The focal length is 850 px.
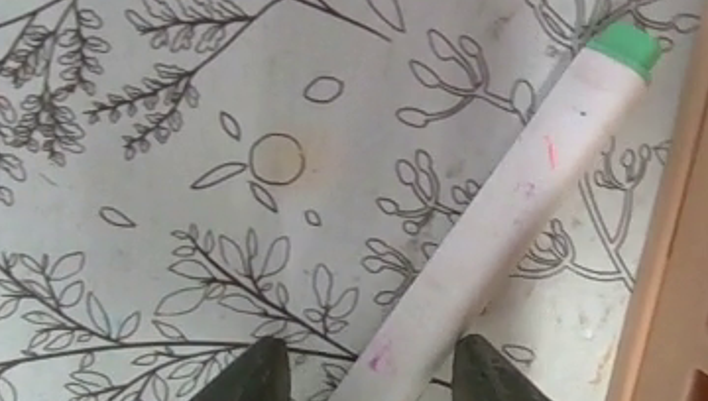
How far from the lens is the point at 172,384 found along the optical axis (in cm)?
14.8

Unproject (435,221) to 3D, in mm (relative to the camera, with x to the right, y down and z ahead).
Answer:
(14, 4, 150)

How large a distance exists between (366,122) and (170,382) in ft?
0.185

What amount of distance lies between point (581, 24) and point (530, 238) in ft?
0.124

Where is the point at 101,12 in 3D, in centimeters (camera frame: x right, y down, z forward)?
(-3.8, -2.8, 13.2)

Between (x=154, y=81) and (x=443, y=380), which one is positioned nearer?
(x=154, y=81)

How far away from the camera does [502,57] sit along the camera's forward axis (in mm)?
145

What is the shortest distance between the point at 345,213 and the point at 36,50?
0.055 m

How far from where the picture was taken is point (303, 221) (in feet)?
0.478

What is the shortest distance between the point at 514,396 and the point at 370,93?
2.28 inches

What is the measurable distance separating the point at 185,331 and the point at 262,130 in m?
0.037

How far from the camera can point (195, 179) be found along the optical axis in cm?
14.1

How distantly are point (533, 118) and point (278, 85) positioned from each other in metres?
0.045

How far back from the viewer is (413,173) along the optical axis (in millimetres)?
147

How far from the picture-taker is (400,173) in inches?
5.78

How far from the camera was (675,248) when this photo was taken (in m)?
0.152

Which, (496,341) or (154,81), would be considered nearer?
(154,81)

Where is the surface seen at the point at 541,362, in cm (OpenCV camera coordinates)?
(3.6, 3.1, 16.1)

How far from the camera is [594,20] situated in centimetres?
14.7

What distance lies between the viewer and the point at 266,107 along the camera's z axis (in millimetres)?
140
